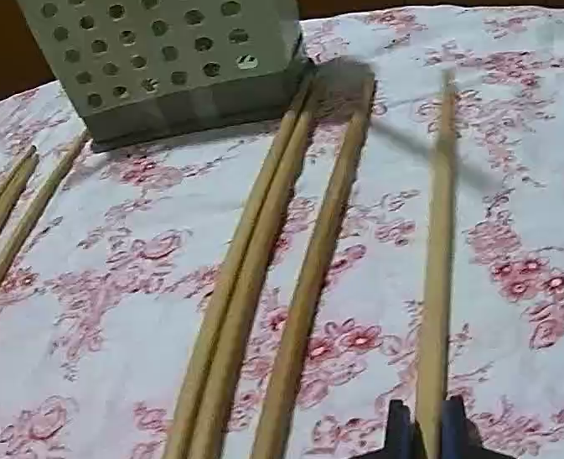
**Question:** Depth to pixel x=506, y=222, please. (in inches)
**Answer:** 6.6 inches

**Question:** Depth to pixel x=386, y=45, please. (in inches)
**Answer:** 11.3 inches

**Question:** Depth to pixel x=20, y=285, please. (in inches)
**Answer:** 8.9 inches

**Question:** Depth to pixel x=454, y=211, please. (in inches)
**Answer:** 7.0 inches

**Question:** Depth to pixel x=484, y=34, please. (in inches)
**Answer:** 10.8 inches

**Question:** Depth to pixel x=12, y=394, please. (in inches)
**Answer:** 7.0 inches

